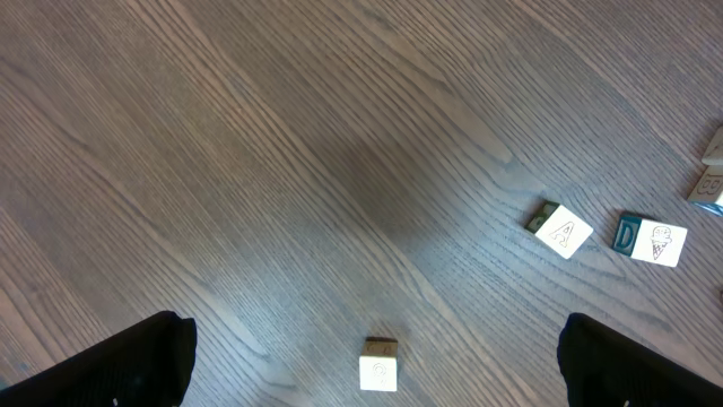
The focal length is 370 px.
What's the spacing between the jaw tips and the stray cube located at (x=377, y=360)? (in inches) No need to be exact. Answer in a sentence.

Measured from the fingertips, the stray cube located at (x=377, y=360) is 9in away.

